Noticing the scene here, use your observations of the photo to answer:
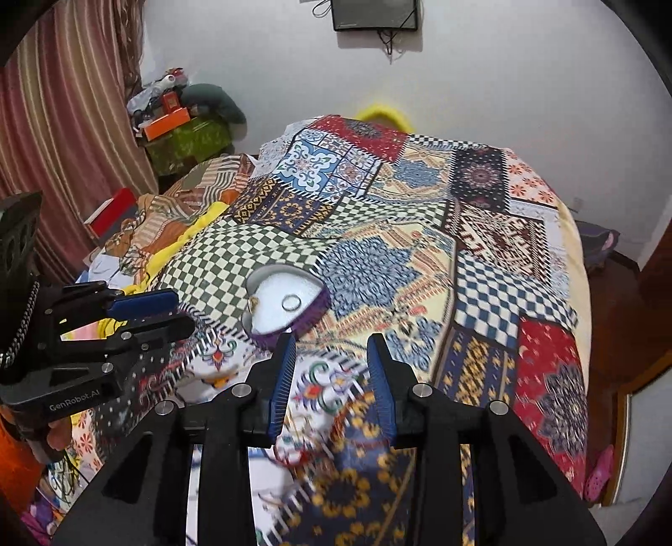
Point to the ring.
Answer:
(291, 302)

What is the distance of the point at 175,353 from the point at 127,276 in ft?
1.809

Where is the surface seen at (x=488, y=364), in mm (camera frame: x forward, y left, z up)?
(213, -161, -87)

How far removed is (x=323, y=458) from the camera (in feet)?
0.540

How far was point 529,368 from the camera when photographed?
0.656 ft

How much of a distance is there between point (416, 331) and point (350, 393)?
8.5cm

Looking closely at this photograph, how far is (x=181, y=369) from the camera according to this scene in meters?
0.259

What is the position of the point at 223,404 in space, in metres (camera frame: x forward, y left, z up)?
(0.071, 0.033, -0.040)

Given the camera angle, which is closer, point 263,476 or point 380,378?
point 380,378

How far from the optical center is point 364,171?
552 mm

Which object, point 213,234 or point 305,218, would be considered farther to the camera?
point 305,218

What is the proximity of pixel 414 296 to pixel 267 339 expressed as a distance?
0.160 meters

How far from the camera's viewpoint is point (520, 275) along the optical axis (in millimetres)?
313

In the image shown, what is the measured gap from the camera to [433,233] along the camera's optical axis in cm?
34.7

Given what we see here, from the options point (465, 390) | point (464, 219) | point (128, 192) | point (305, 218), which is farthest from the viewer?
point (128, 192)

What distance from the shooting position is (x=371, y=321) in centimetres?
25.7

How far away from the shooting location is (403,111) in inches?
42.89

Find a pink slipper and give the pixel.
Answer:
(598, 471)

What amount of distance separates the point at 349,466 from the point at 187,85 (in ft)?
6.259
